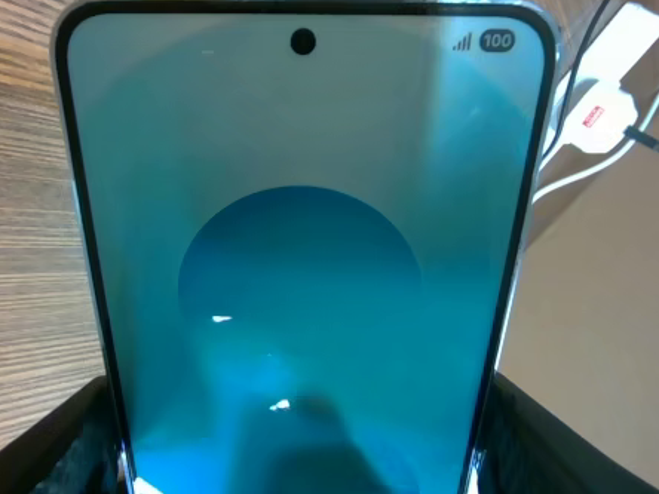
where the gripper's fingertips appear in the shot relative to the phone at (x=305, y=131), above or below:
below
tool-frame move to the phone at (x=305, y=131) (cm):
right 0.2, up 5.5, back 0.3
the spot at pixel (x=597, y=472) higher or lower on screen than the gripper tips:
lower
